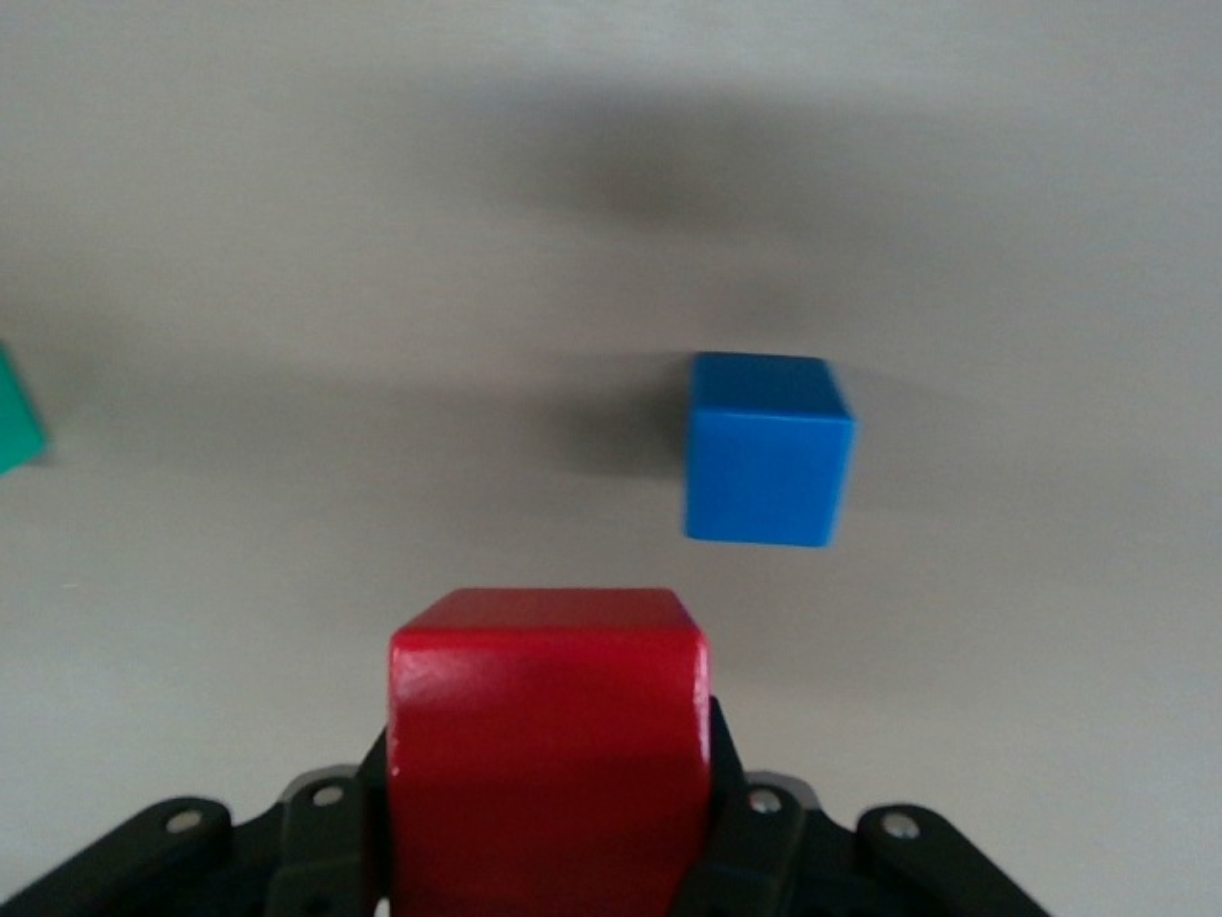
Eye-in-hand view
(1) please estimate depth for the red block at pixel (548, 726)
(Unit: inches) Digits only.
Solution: 4.7
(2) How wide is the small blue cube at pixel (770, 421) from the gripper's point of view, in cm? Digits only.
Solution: 5.0
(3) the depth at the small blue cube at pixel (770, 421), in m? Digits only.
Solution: 0.227
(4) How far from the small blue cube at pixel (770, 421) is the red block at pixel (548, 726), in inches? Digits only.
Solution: 5.3
